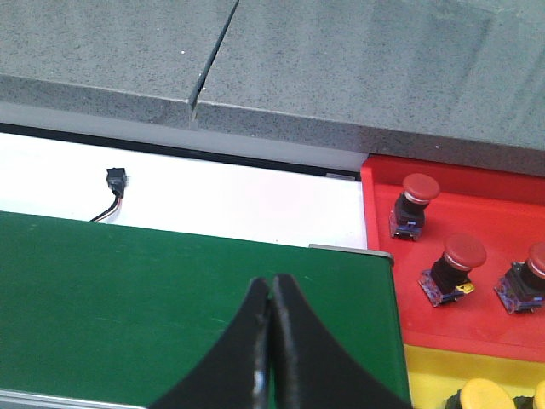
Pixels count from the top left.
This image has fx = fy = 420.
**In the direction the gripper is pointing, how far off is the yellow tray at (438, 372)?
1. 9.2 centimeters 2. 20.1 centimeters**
2

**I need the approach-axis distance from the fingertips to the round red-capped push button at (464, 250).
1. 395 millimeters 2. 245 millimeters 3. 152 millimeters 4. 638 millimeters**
2

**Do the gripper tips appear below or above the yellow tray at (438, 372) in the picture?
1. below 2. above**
2

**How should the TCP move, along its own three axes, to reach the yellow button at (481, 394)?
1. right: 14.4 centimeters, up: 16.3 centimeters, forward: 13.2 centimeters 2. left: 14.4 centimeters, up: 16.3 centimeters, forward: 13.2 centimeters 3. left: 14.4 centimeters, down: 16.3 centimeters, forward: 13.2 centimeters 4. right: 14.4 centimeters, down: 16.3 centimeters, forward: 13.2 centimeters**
4

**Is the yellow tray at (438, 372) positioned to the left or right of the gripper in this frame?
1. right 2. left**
1

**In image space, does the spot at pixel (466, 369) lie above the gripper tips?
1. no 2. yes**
1

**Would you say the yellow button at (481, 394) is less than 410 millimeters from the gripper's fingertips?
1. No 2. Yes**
2

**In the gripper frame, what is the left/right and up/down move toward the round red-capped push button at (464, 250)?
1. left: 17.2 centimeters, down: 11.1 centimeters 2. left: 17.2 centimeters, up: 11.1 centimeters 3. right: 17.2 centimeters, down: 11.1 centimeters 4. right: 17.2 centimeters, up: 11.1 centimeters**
3

